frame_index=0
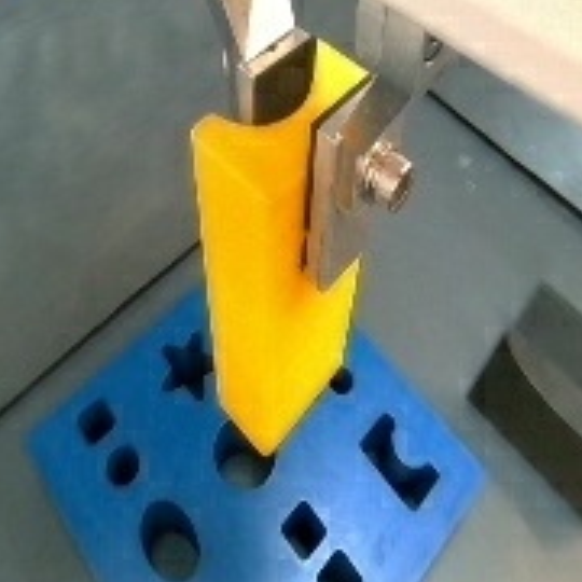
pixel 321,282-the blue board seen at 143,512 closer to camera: pixel 321,282
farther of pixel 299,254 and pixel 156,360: pixel 156,360
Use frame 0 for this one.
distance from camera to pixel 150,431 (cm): 34.2
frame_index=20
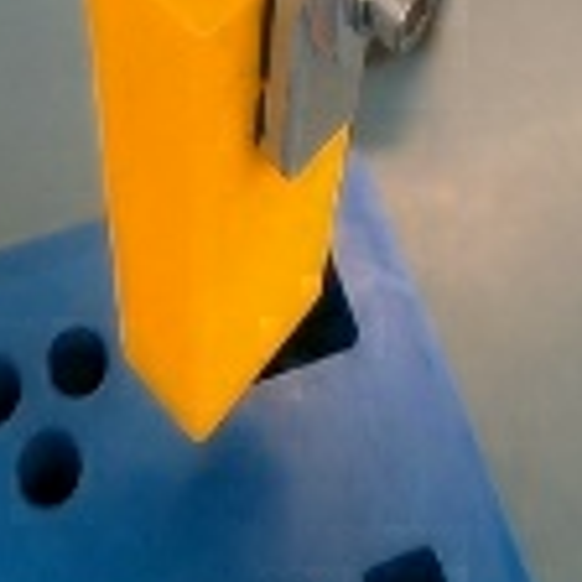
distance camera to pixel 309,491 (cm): 23.4
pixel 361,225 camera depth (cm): 27.3
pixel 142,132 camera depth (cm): 14.0
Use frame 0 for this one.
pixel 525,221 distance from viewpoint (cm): 54.1
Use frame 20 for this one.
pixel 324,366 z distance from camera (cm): 25.0
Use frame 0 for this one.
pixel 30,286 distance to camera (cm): 43.9
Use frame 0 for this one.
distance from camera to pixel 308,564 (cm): 31.1
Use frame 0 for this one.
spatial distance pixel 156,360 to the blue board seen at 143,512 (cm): 8.6
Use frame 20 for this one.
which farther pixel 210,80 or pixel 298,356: pixel 298,356
